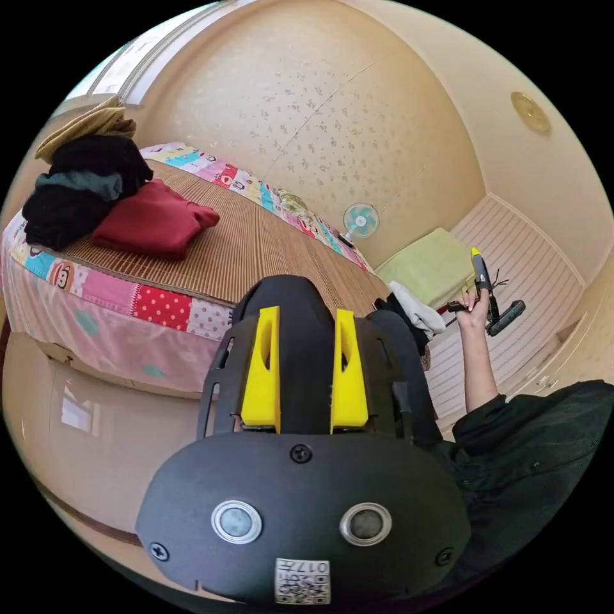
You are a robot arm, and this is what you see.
Operator: For this image, is the camera closer to pixel (199, 246) or not, when compared with pixel (318, 172)? Reply YES or NO.
Robot: YES
Operator: quick q: pixel (300, 182) farther from cam than pixel (198, 382)? Reply YES or NO.
Robot: YES
Operator: Between pixel (312, 187) and pixel (398, 223), how far is it (meters)? Round it. Reply in plain English.
Robot: About 1.3m.
Operator: I need to know if pixel (312, 187) is closer than 1.1m to the camera. Reply YES or NO.
Robot: NO
Operator: Where along the depth axis is pixel (398, 223), counting from the camera (meters)? Round it. Reply in plain English.
Robot: The camera is 2.1m from pixel (398, 223).
